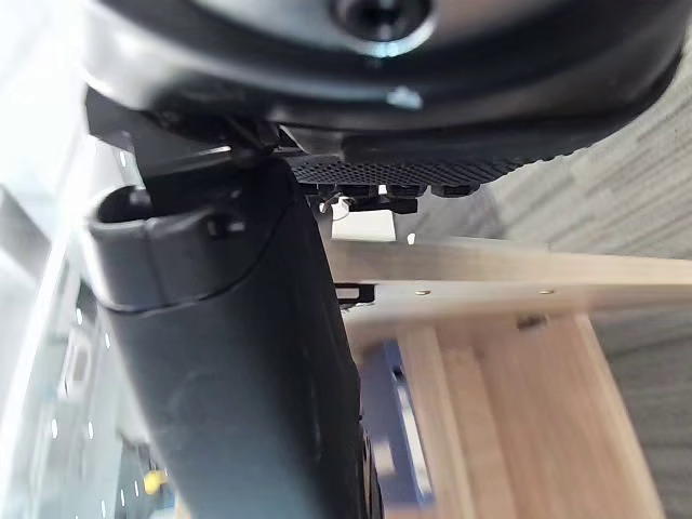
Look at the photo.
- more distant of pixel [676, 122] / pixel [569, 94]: pixel [676, 122]
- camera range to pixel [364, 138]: 0.053 m
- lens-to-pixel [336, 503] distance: 0.066 m
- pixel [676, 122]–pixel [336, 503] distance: 0.925 m
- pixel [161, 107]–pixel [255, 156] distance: 0.014 m
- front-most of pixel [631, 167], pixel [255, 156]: pixel [255, 156]
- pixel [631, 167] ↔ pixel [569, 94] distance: 0.894 m
